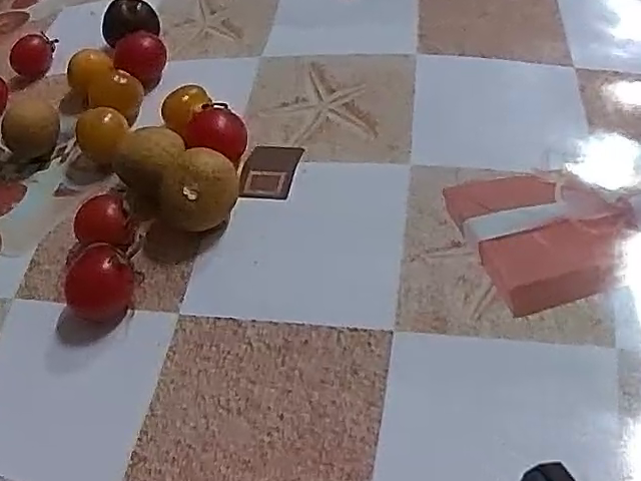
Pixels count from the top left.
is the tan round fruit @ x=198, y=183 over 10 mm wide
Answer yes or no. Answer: yes
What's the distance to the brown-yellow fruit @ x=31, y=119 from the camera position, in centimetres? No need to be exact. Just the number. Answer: 23
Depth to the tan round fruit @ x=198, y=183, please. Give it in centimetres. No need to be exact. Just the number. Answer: 19
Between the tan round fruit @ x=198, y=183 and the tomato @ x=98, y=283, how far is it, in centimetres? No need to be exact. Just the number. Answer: 4
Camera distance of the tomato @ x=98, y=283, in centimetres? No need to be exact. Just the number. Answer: 18
